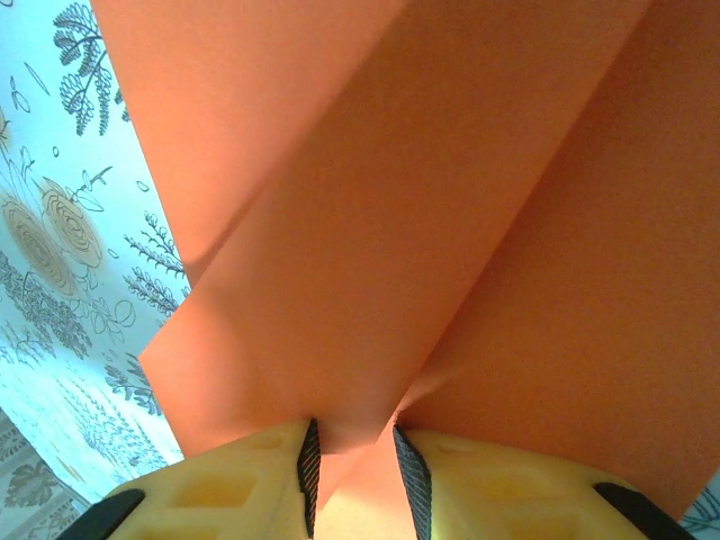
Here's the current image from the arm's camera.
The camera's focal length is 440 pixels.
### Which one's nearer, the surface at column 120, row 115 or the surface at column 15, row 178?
the surface at column 120, row 115

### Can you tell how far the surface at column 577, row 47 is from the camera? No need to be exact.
4 centimetres

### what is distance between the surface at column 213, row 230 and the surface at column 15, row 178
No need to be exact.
10 centimetres

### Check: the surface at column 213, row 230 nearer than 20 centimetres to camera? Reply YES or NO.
YES

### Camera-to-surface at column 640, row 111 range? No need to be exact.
4 centimetres

